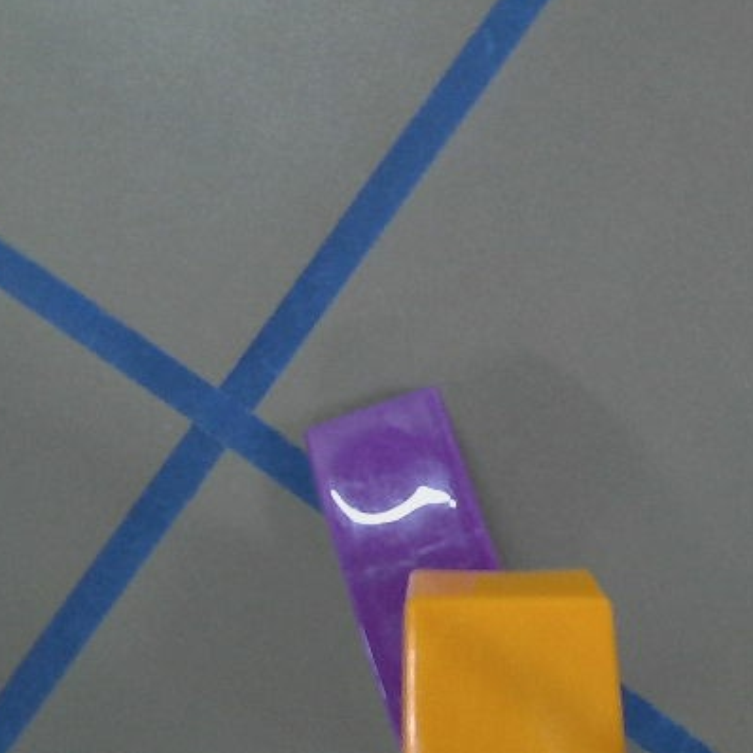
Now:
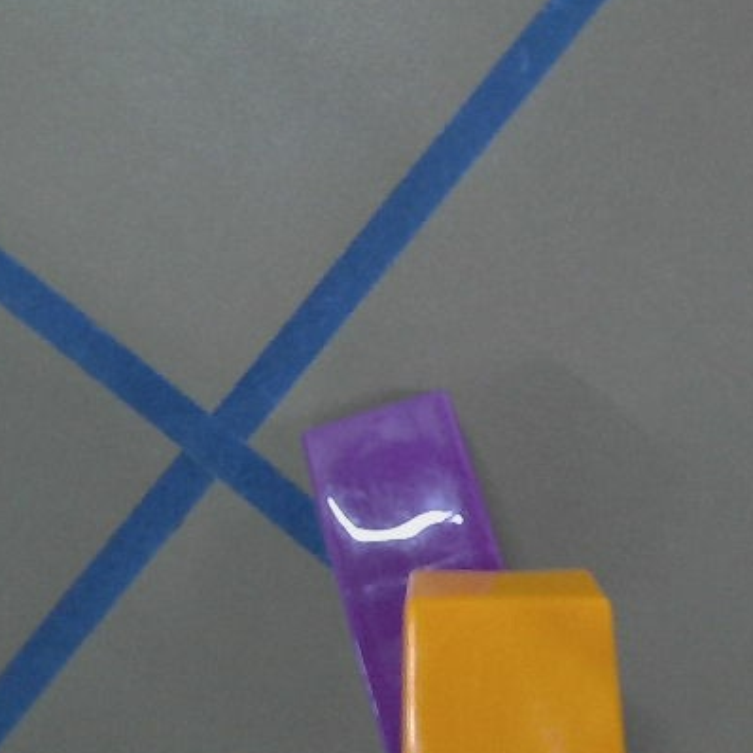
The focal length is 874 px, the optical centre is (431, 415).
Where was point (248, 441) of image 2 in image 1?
[255, 411]
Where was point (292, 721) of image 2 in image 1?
[310, 670]
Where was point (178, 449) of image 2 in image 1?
[189, 422]
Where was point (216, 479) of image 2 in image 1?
[226, 448]
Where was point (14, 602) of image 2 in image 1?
[42, 576]
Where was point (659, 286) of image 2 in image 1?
[627, 245]
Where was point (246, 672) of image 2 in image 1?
[265, 627]
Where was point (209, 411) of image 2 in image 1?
[216, 386]
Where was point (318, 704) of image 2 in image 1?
[334, 653]
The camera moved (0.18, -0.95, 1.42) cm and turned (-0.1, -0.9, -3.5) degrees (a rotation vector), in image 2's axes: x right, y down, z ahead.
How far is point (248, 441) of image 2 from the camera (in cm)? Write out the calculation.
Same point in image 1: (255, 411)
Lens distortion: small
With the camera's turn undone = (255, 411) rotated by (0.1, 0.9, 3.5) degrees = (270, 399)
Parallax in y = 399 − 441 = -42 px
Pixels from centre = 399 − 415 = -16 px
Depth = (focal length × move down − pixels from centre × move ahead) ÷ parallax = (874 × (-0.95) − (-16) × 1.42) ÷ (-42) = (-830.3 − (-22.72)) ÷ (-42) = -807.58 ÷ (-42) = 19.2 cm
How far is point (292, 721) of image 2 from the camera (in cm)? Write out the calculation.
Same point in image 1: (310, 670)
Lens distortion: small
With the camera's turn undone = (310, 670) rotated by (0.1, 0.9, 3.5) degrees = (309, 660)
Parallax in y = 660 − 721 = -61 px
Pixels from centre = 660 − 415 = 245 px
Depth = (focal length × move down − pixels from centre × move ahead) ÷ parallax = (874 × (-0.95) − 245 × 1.42) ÷ (-61) = (-830.3 − 347.9) ÷ (-61) = -1178.2 ÷ (-61) = 19.3 cm
